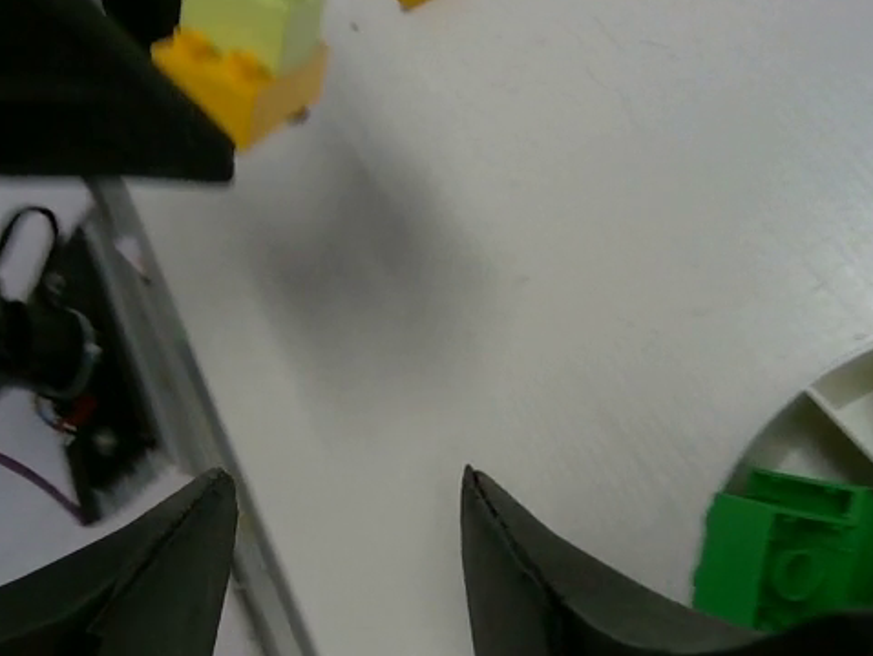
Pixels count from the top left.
To move the yellow brick at 251,103 closer to the middle of the picture, which way would it have to go, right or left?
right
If x were measured leftward from the right edge, which of the pale green brick at 251,8 and the image centre would have the higher x, the centre or the object?
the object
